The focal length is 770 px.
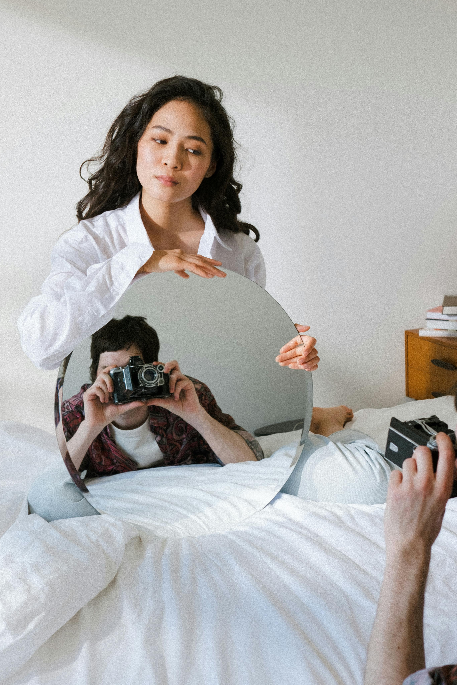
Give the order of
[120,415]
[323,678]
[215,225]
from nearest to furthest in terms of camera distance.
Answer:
[323,678]
[120,415]
[215,225]

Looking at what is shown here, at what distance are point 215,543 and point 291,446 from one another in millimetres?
259

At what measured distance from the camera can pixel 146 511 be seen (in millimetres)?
1504

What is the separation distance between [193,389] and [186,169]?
47cm

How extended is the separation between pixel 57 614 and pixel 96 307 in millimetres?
581

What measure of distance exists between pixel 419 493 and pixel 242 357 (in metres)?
0.61

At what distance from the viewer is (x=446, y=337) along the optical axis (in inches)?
116

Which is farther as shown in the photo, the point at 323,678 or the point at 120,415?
the point at 120,415

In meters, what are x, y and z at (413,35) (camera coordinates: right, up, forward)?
(0.70, 1.16, 2.93)

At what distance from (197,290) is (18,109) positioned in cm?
146

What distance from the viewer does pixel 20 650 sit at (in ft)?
3.44

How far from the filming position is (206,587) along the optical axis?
49.6 inches

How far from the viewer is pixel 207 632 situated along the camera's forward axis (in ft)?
3.71

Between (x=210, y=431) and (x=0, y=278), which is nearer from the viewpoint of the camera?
(x=210, y=431)

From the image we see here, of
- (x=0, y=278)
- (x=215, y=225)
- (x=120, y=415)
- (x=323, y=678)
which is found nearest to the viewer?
(x=323, y=678)

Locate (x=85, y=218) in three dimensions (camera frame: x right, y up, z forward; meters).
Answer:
(-0.32, 0.28, 1.75)

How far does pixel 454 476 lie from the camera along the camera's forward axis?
101 centimetres

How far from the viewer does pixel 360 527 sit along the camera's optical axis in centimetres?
150

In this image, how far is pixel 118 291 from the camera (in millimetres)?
1488

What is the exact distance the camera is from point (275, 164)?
113 inches

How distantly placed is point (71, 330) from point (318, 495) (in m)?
0.62

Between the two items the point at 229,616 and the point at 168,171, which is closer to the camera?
the point at 229,616

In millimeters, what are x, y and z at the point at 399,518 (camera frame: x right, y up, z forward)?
(220, -226, 982)
